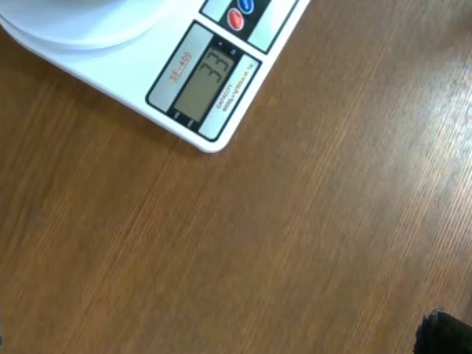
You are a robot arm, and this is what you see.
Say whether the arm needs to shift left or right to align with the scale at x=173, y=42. left
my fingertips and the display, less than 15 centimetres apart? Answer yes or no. no
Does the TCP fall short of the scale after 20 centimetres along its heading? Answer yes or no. yes
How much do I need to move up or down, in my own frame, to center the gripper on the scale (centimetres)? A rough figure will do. up 2
